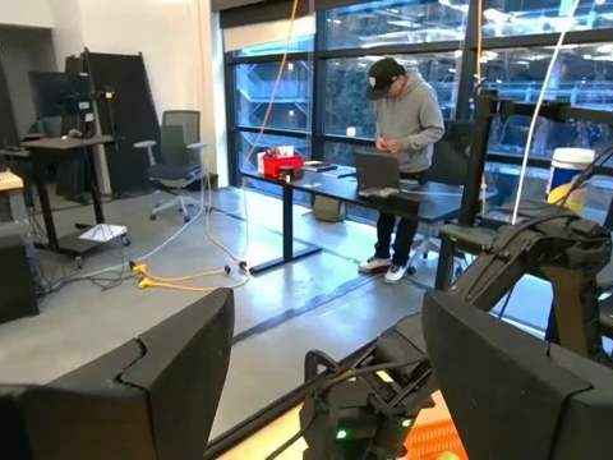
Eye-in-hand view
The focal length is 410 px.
1. What's the camera's distance to the point at 346,38? Answer in a sentence.
The depth of the point at 346,38 is 4.21 m.
2. Along the viewing direction, how far away is the point at 212,208? Answer in a sentence.
The point at 212,208 is at a depth of 4.79 m.
3. Of the point at 316,254 and the point at 494,381, which one is farther from the camera? Answer in a sentence.
Depth comparison of the point at 494,381 and the point at 316,254: the farther is the point at 316,254.
4. If I drew a straight line from the point at 316,254 to the point at 263,106, how long would it be? Answer in a sentence.
The actual distance between the point at 316,254 and the point at 263,106 is close to 2.37 m.
5. Let me know the depth of the point at 263,106. Answer in a sentence.
Looking through the camera, the point at 263,106 is about 5.16 m away.
6. So how far is the point at 325,376 from the point at 498,349? Answer in a sentence.
Taking depth into account, the point at 325,376 and the point at 498,349 are 0.78 m apart.
